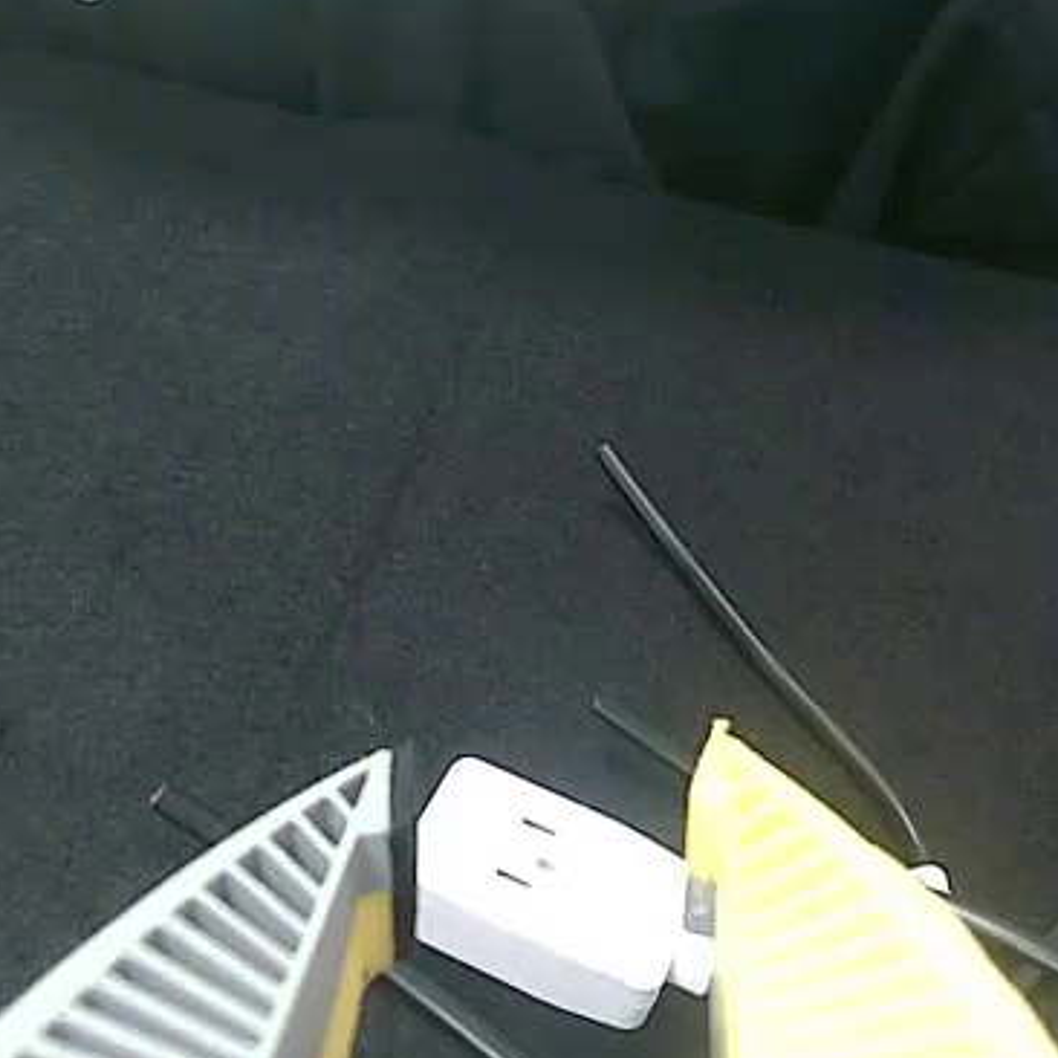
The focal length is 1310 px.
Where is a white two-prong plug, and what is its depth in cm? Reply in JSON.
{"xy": [544, 891], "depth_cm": 22.4}
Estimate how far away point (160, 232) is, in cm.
38.1
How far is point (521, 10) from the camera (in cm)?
42.0
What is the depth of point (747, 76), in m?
0.43
